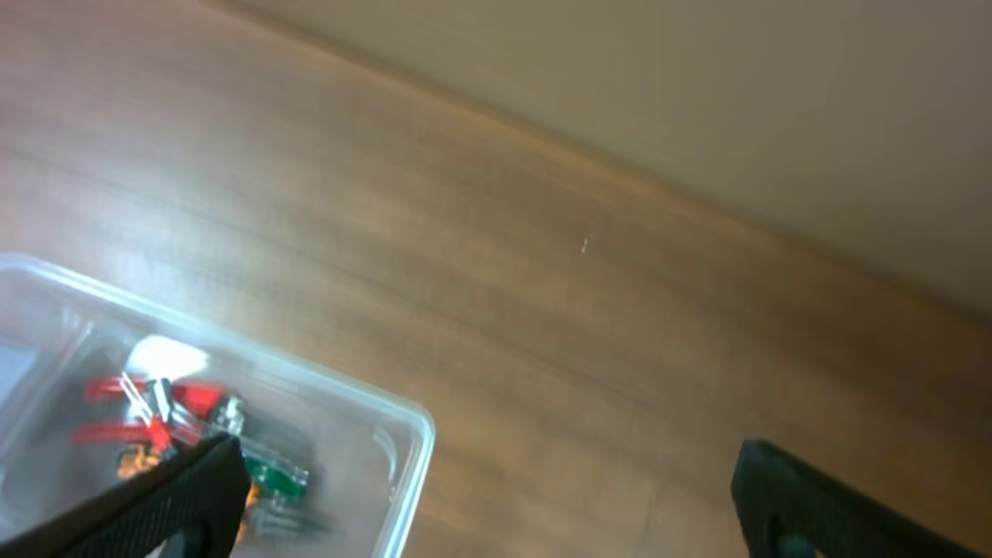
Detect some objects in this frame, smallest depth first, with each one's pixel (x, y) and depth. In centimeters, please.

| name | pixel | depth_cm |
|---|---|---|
| red handled tool | [169, 414] | 38.0 |
| clear plastic bin | [366, 450] | 40.0 |

